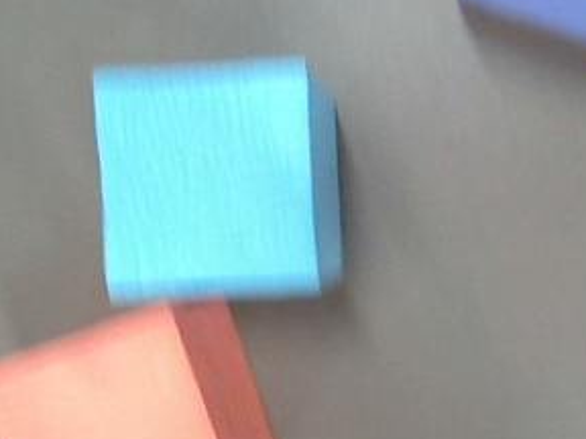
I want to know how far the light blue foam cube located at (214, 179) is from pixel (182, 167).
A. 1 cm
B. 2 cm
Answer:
A
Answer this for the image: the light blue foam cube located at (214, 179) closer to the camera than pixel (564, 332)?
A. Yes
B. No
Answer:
A
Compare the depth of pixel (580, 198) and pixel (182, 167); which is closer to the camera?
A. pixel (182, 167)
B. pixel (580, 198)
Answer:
A
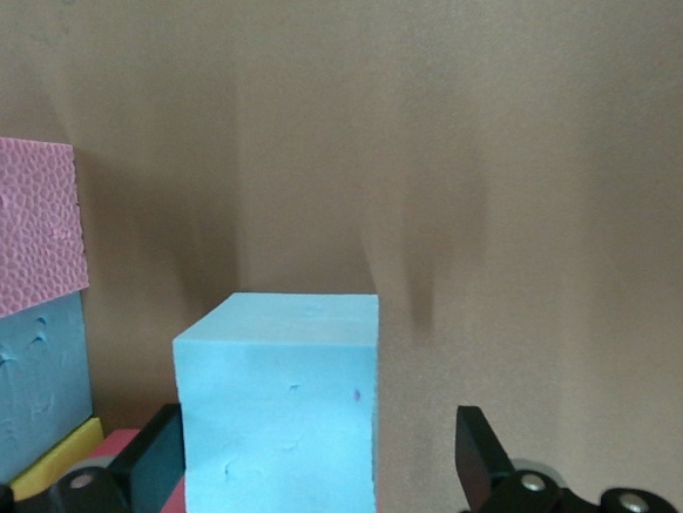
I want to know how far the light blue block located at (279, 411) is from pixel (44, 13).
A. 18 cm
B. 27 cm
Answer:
A
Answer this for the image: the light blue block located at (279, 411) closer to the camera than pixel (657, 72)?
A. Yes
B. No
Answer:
A
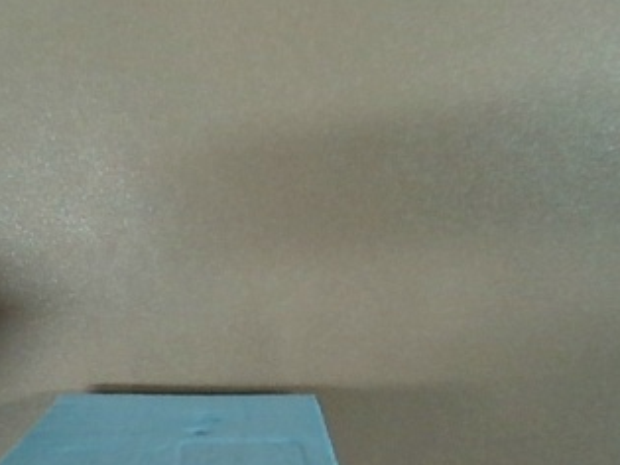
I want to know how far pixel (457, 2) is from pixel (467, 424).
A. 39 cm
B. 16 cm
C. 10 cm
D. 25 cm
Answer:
C
